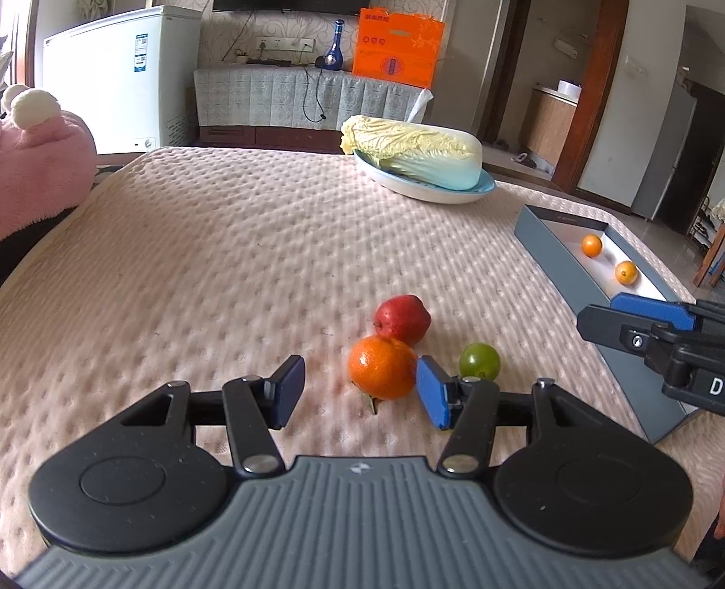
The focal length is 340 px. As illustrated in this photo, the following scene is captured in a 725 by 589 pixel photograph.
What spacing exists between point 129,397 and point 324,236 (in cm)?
21.8

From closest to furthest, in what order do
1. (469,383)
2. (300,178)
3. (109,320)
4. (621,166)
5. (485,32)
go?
1. (469,383)
2. (109,320)
3. (300,178)
4. (485,32)
5. (621,166)

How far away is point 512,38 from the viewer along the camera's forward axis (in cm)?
246.5

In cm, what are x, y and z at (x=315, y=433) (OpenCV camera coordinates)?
(-2.4, 7.8, 16.3)

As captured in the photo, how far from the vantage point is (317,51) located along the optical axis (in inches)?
65.13

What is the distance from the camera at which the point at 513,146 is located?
10.464 ft

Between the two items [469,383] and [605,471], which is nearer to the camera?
[605,471]

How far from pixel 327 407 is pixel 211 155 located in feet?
1.395

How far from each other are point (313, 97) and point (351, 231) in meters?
1.469

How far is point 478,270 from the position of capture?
0.309m

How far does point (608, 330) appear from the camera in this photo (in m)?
0.135

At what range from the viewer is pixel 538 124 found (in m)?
2.802

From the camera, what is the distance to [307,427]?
16.5cm

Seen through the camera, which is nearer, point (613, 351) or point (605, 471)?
point (605, 471)

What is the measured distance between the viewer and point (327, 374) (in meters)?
0.195

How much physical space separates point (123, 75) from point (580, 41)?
4.060 m

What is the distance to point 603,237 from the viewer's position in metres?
0.402

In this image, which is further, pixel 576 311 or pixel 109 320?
pixel 576 311

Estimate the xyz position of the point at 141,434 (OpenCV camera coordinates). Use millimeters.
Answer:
(-51, 35, 60)

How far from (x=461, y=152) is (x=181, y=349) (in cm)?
38.8

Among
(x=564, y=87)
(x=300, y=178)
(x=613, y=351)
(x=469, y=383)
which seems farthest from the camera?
(x=564, y=87)

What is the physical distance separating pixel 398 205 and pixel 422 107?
4.609ft

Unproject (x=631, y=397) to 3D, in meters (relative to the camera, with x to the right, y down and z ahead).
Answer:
(0.219, 0.092, 0.197)
